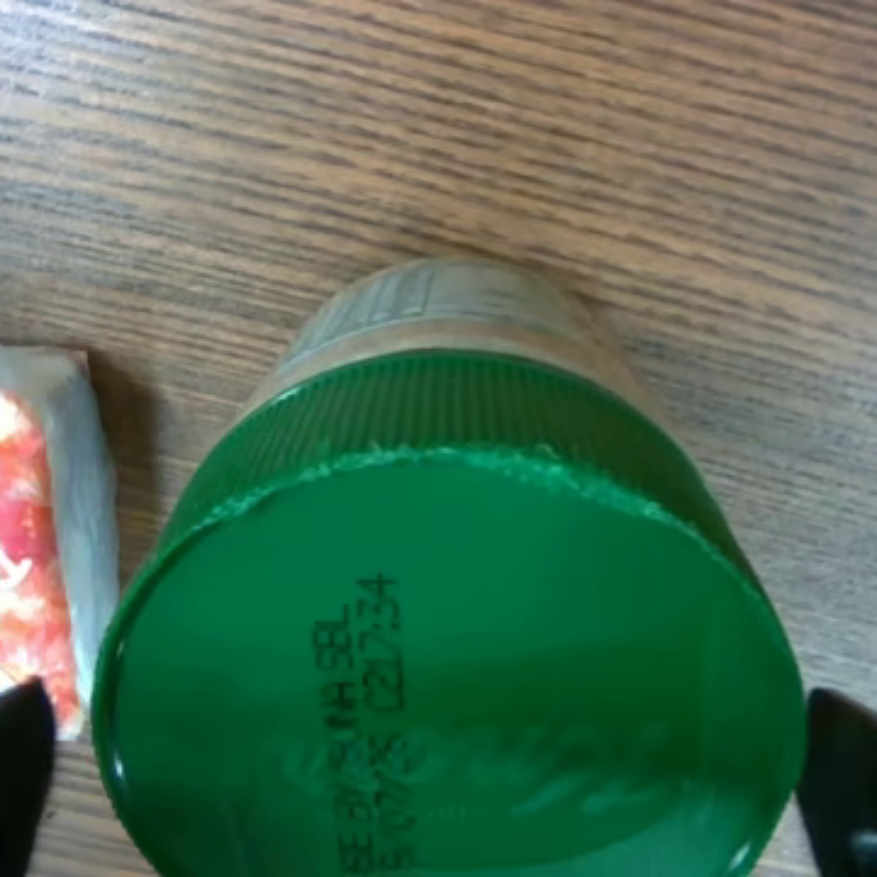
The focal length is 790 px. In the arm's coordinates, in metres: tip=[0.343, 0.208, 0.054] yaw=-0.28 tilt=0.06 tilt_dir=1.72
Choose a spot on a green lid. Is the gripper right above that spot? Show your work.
Green lid: at (449, 678)
Where the gripper would land: (421, 727)
Error right in the picture ≈ 0.003 m
Error up in the picture ≈ 0.023 m
Picture right, in the arm's axes = (cos(yaw), sin(yaw)) = (cos(-0.28), sin(-0.28)) = (0.961, -0.276)
Picture up, in the arm's axes = (-sin(yaw), cos(yaw)) = (0.276, 0.961)
Move = error right × picture right + error up × picture up = 0.003 × (0.961, -0.276) + 0.023 × (0.276, 0.961) = (0.009, 0.021) m
New position = tip + move = (0.343, 0.208) + (0.009, 0.021) = (0.352, 0.229) m
Distance to move = √(0.009² + 0.021²) = 0.023 m
Lined up (within 0.02 m)? 0.023 ≥ 0.02, so no
